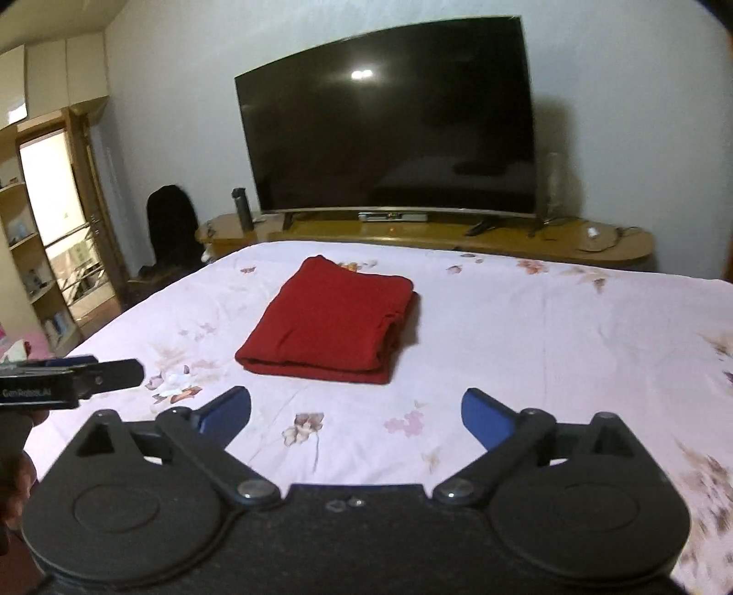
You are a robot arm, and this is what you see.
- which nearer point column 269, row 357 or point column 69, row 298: point column 269, row 357
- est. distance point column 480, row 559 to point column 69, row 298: 4058 millimeters
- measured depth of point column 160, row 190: 2169 millimeters
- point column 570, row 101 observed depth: 937 millimeters
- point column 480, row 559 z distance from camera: 40 millimeters
